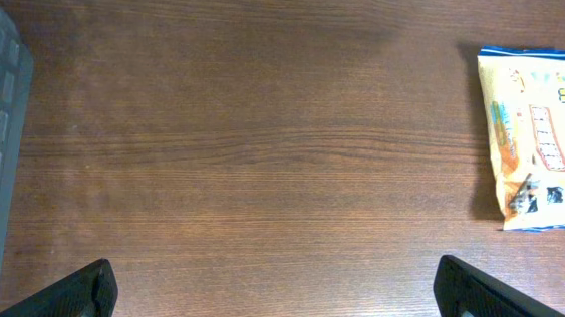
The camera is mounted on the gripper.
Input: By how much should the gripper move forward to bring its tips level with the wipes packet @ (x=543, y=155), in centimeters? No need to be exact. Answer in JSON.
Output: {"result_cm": 27}
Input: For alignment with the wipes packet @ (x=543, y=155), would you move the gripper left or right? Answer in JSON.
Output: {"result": "right"}
